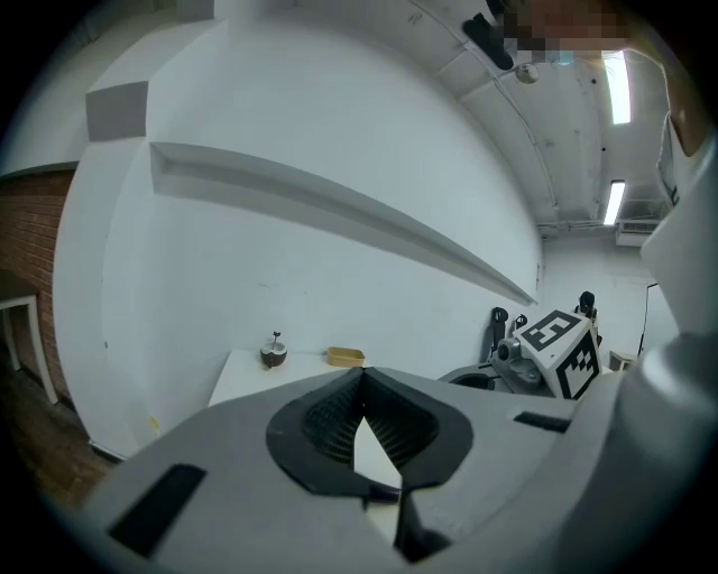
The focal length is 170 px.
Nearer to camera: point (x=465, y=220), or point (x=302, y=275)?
Point (x=302, y=275).
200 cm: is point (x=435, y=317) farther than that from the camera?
Nope.
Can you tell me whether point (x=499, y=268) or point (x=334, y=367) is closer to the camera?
Point (x=334, y=367).
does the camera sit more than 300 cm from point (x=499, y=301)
Nope.
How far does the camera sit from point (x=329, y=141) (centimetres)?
56.6 cm.
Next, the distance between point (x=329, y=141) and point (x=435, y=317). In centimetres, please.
120.5 cm.
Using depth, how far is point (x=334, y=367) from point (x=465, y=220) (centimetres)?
118.8 cm.
